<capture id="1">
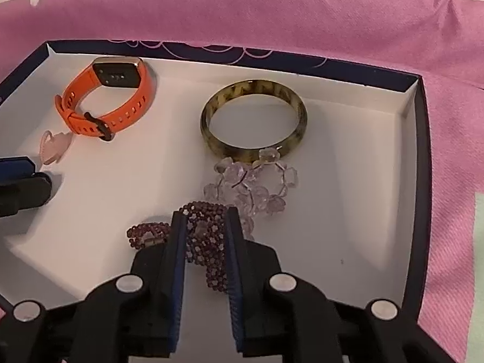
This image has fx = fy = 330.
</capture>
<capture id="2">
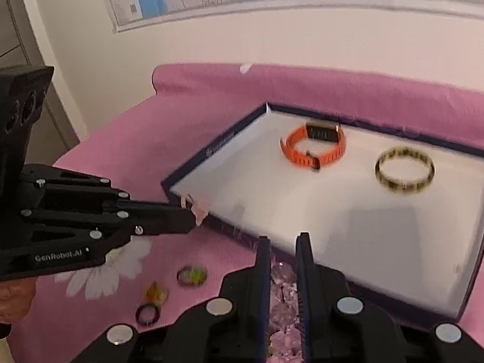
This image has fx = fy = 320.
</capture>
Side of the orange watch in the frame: right.
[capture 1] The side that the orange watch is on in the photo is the left.
